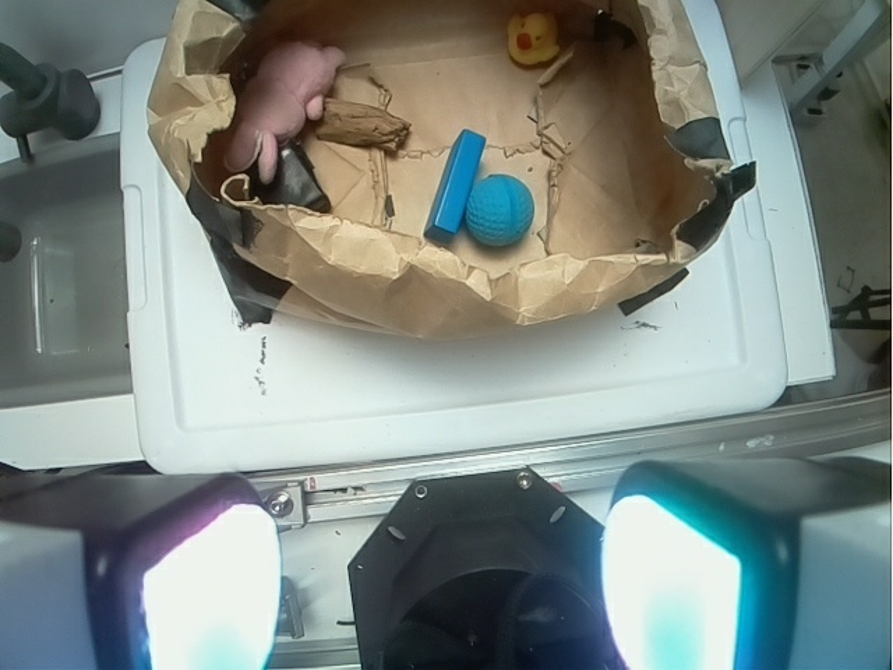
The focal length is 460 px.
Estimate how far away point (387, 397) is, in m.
0.280
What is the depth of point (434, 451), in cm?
27.8
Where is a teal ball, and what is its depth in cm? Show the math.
Pixel: (498, 210)
Edge pixels: (500, 173), (500, 247)
Size in pixels = 247 - 173 = 74 px
Physical size: about 4.1 cm
Depth = focal length * physical size / size in pixels = 460 * 4.1 / 74 = 25.5 cm
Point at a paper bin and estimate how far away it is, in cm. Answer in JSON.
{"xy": [420, 272], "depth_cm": 16.8}
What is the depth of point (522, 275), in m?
0.173
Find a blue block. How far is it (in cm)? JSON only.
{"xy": [456, 183], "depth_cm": 26.2}
